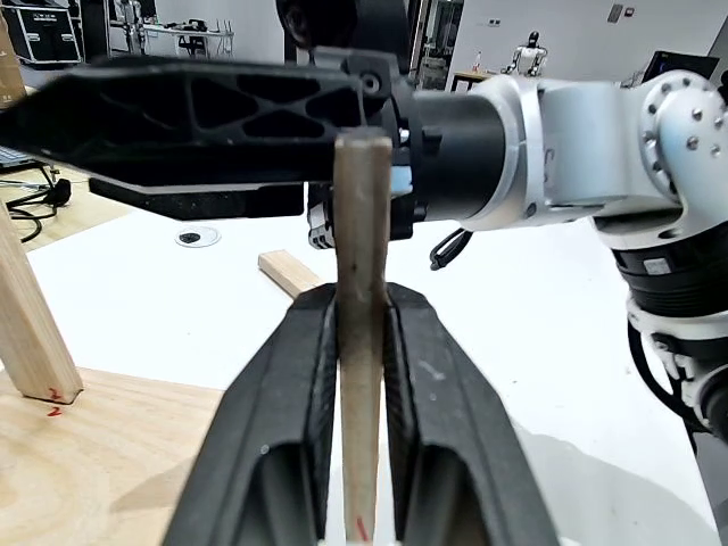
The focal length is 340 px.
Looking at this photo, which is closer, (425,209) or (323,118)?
(323,118)

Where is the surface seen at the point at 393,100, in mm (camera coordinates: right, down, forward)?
(11, -62, 119)

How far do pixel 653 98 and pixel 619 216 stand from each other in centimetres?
5.3

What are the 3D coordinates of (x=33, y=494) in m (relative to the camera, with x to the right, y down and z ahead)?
(-0.183, 0.119, 0.188)

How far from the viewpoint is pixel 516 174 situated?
139mm

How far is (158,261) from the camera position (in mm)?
425

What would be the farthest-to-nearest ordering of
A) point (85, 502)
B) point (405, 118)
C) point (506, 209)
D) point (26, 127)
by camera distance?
point (85, 502), point (506, 209), point (405, 118), point (26, 127)

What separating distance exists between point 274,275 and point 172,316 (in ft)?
0.386

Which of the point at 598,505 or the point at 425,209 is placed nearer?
the point at 425,209

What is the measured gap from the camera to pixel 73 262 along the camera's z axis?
0.402 meters

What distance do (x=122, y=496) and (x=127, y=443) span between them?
3.4 centimetres

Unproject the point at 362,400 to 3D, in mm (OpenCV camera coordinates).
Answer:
(0, 33, 96)

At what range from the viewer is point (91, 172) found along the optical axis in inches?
2.87

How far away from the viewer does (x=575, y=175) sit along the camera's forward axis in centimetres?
13.9

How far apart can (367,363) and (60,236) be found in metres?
0.548

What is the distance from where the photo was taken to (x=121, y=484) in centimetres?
19.9

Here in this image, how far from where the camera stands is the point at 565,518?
229 millimetres

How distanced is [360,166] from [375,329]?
0.039 metres

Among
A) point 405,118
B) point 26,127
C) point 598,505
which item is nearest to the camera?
point 26,127

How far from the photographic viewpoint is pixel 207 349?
322mm

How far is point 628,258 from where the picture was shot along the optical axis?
181mm

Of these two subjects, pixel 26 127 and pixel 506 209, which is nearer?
pixel 26 127

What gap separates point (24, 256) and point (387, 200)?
9.67 inches
